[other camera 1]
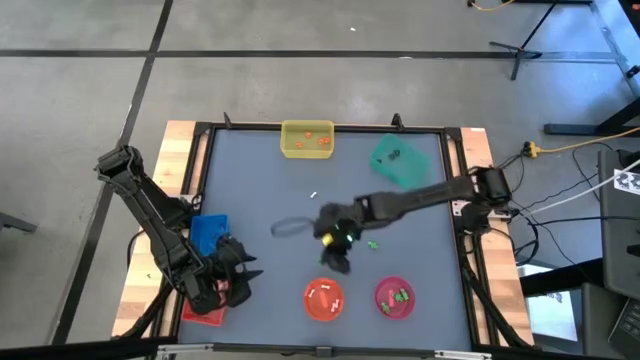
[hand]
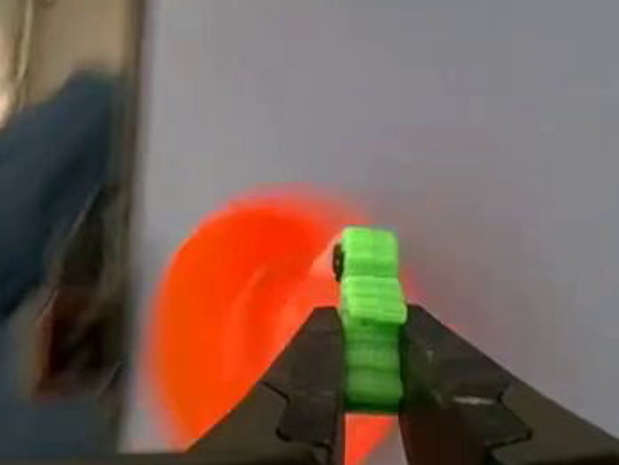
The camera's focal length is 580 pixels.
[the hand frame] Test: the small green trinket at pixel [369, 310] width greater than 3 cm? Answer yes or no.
no
